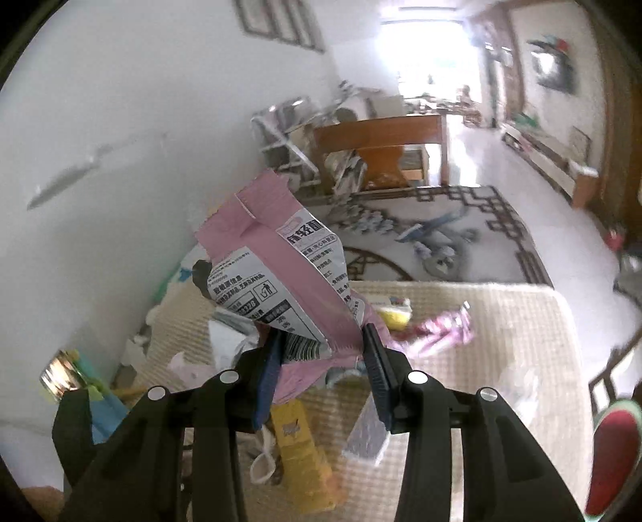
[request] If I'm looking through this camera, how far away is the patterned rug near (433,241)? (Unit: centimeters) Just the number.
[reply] 45
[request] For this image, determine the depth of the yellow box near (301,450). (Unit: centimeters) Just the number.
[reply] 20
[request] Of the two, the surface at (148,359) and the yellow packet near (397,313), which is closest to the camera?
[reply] yellow packet near (397,313)
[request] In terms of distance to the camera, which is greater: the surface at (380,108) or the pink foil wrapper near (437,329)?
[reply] surface at (380,108)
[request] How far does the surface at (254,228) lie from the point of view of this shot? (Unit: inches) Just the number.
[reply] 5
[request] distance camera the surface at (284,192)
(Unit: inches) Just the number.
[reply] 5
